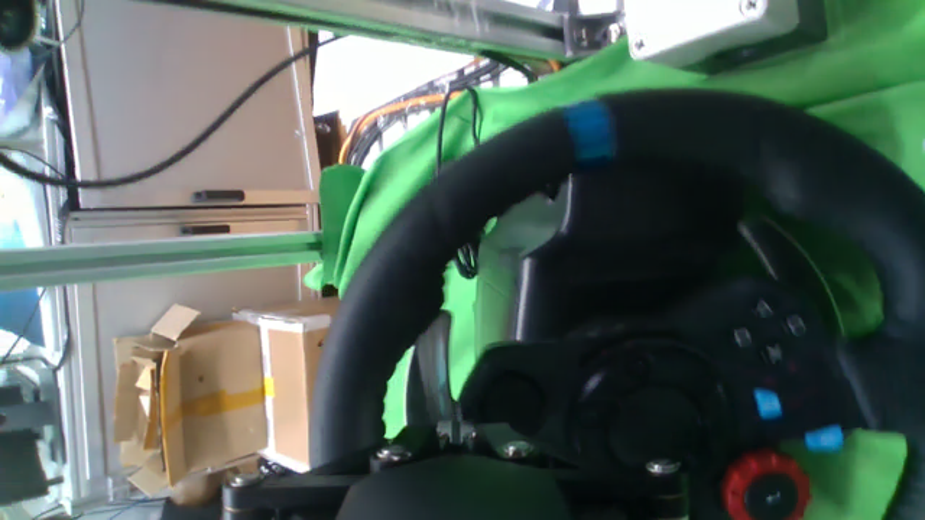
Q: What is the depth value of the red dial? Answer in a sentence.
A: The camera is 26.3 cm from the red dial.
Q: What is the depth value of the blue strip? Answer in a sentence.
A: The camera is 23.5 cm from the blue strip.
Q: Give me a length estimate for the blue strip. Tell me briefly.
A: Around 2.3 cm long.
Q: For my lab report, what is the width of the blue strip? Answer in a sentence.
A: My estimate is 1.6 cm.
